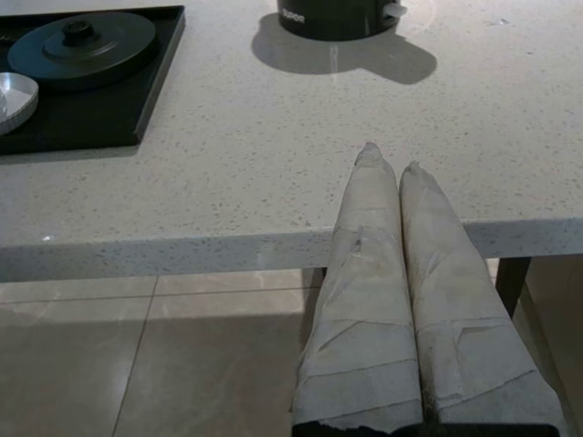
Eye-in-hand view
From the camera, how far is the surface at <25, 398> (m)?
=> Roughly 1.196 m.
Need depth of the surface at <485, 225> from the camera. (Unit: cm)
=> Roughly 30.5 cm from the viewpoint.
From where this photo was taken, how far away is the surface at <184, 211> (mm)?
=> 344 mm from the camera.
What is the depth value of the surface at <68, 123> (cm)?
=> That's 43.4 cm.
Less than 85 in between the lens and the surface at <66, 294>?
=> yes
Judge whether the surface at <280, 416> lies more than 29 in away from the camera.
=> yes
